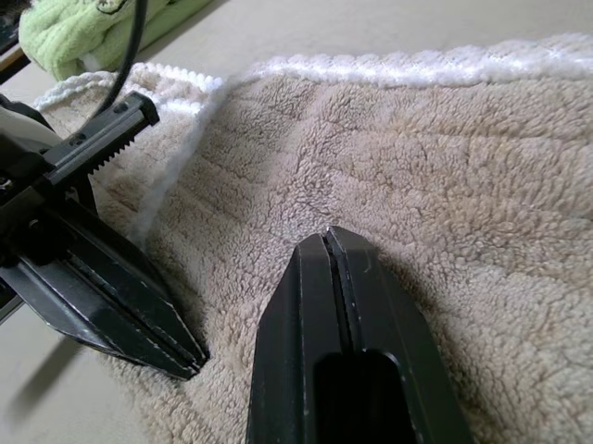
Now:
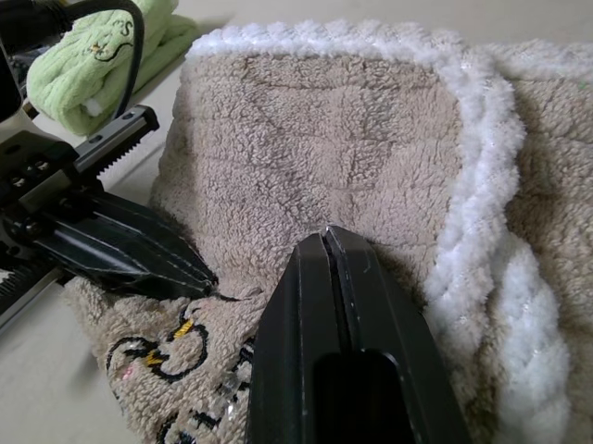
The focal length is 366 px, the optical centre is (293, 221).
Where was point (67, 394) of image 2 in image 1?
[27, 390]
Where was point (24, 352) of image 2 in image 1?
out of view
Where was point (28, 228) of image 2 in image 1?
out of view
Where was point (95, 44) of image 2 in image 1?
out of view
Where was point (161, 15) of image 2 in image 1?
out of view
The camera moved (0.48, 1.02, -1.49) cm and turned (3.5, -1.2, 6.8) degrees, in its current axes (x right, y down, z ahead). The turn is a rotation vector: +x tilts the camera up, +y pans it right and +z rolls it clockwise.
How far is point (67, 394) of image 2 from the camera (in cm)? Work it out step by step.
Same point in image 1: (27, 390)
Lens distortion: small
Corrected for the turn = (27, 390) rotated by (-3.5, 1.2, -6.8) degrees = (53, 446)
Parallax in y = 446 - 394 = 52 px
Pixels from centre = 446 - 221 = 225 px
Depth = (focal length * move down - pixels from centre * move ahead) / parallax = (366 * 1.02 - 225 * (-1.49)) / 52 = (373.32 - (-335.25)) / 52 = 708.57 / 52 = 13.6 cm
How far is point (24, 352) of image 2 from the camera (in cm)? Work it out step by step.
Same point in image 1: out of view, so can't triangulate
Estimated depth ≈ 16.5 cm
